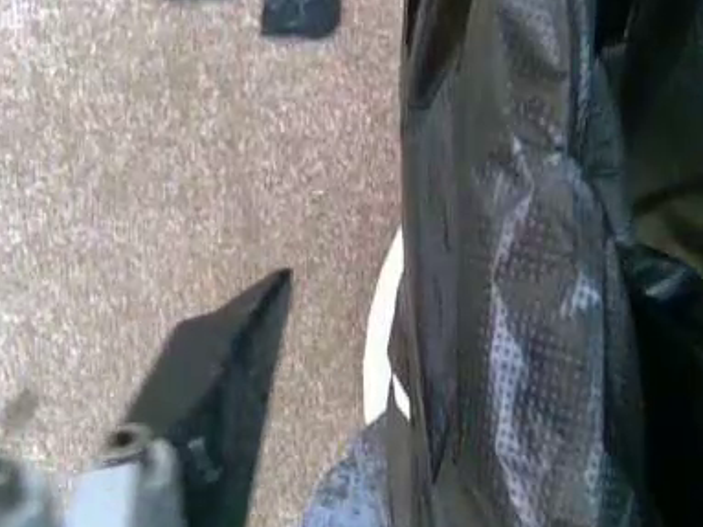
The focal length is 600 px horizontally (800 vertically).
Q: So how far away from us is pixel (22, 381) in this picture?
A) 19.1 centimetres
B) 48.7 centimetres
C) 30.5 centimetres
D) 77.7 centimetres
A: C
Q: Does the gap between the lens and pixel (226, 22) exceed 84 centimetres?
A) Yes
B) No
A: B
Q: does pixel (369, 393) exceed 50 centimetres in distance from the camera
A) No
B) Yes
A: A
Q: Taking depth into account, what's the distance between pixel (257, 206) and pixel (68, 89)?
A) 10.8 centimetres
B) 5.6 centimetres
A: A
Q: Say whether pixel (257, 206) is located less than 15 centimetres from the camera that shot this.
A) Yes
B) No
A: B
